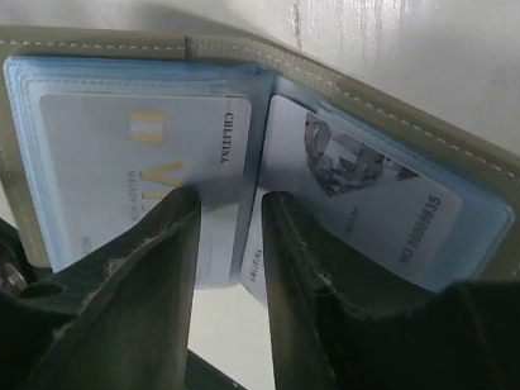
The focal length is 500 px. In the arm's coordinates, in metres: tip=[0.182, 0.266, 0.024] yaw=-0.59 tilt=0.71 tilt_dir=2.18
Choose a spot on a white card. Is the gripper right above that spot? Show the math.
White card: pixel (129, 153)
Spot straight below the gripper: (235, 195)
Error right in the image ≈ -0.021 m
Error up in the image ≈ 0.017 m
Image right, in the arm's axes = (cos(yaw), sin(yaw)) = (cos(-0.59), sin(-0.59)) = (0.831, -0.556)
Image up, in the arm's axes = (-sin(yaw), cos(yaw)) = (0.556, 0.831)
Move = error right × image right + error up × image up = -0.021 × (0.831, -0.556) + 0.017 × (0.556, 0.831) = (-0.008, 0.026) m
New position = tip + move = (0.182, 0.266) + (-0.008, 0.026) = (0.174, 0.292) m
Length of the move = √((-0.008)² + 0.026²) = 0.027 m
Lined up (within 0.02 m)? 0.027 ≥ 0.02, so no
